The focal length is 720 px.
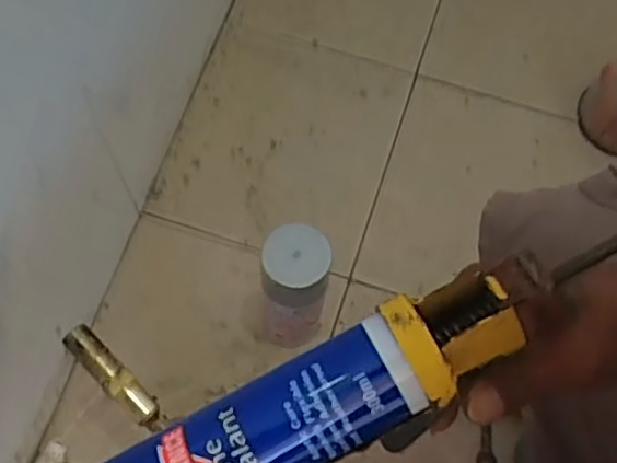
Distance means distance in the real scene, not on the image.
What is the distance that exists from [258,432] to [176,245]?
59.1 centimetres

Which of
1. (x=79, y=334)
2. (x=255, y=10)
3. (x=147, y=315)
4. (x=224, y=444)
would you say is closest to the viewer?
(x=224, y=444)

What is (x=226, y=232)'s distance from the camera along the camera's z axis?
0.887 meters

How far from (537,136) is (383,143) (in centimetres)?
20.8

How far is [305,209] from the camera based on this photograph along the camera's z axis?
0.898 m

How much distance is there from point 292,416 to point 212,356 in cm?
50.8

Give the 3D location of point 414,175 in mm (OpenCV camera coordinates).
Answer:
(134, -70, 927)

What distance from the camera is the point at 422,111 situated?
964 millimetres

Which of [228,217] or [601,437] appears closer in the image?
[601,437]

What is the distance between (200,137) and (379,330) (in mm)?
653

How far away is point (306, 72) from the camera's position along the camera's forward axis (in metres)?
0.979

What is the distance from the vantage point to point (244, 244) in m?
0.884

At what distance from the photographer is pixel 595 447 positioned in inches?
18.87

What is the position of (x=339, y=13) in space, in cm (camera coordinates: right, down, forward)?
(4.9, -34.6, 118.0)

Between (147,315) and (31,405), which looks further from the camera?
(147,315)

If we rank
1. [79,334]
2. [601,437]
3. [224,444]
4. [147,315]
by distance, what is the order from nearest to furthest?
[224,444], [601,437], [79,334], [147,315]

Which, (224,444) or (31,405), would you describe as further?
(31,405)

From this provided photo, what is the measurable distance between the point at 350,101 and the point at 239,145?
16.9 cm

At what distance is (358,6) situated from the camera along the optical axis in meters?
1.184

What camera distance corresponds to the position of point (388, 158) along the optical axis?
93.2 cm

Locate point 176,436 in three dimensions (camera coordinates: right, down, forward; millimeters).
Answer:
(-59, 91, 314)

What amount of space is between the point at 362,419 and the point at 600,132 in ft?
2.439

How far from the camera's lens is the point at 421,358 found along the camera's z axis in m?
0.304
